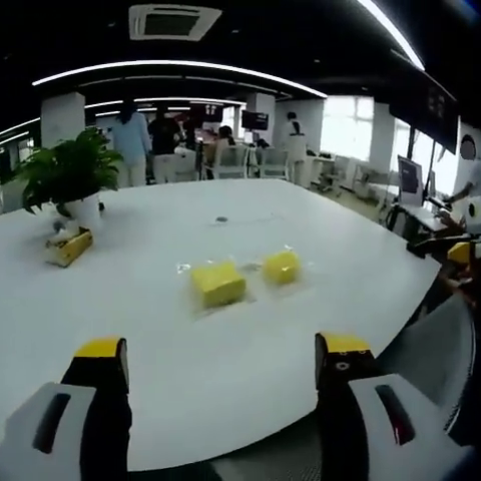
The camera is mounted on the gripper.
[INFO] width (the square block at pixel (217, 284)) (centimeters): 9.6
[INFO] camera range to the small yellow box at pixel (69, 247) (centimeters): 44.2
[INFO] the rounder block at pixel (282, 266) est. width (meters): 0.086
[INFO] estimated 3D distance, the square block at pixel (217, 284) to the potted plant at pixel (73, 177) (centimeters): 48.0
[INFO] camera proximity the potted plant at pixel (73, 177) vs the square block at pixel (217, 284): square block
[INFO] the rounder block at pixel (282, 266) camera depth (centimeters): 44.3
